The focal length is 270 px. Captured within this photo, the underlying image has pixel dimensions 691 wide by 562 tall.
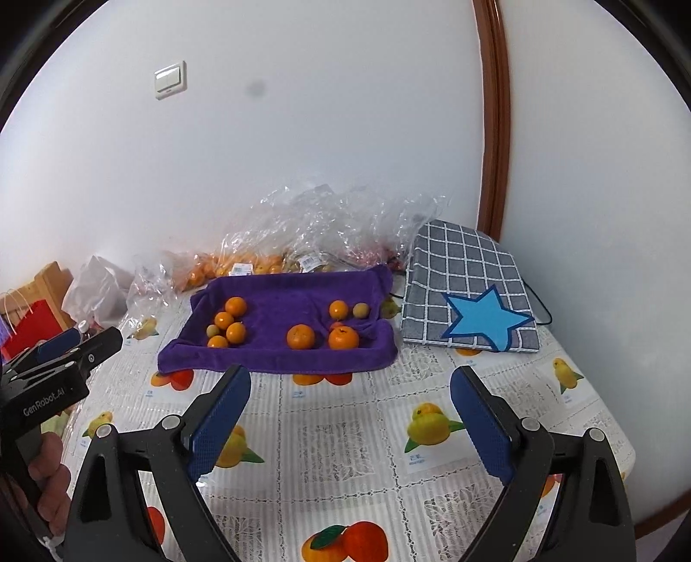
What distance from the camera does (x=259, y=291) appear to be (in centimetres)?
51.9

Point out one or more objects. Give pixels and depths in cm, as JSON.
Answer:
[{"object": "blue star", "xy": [485, 318], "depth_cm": 40.0}, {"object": "fruit-print tablecloth", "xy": [345, 432], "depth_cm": 28.4}, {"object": "purple towel", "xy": [284, 302], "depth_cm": 49.4}, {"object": "small yellow-green fruit", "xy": [212, 330], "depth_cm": 40.7}]

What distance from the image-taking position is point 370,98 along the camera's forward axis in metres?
0.498

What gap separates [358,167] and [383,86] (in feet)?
0.729

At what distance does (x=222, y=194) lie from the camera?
1.877ft

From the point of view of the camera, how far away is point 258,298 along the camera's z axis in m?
0.506

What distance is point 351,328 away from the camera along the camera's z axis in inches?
16.11

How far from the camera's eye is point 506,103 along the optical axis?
0.458 meters

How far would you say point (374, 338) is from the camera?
40.2 cm

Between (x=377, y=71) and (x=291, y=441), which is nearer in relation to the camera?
(x=291, y=441)

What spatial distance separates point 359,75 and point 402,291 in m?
0.509

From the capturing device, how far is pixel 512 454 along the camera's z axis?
0.058 m

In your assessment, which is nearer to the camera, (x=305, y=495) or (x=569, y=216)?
(x=305, y=495)

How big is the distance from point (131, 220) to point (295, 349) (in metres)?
0.640

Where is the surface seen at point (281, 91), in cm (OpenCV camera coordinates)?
(-15.6, -46.2, 46.2)

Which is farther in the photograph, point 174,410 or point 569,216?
point 569,216

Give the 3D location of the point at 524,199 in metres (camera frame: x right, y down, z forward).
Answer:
(0.432, -0.234, 0.528)

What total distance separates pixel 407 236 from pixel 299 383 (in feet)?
1.077
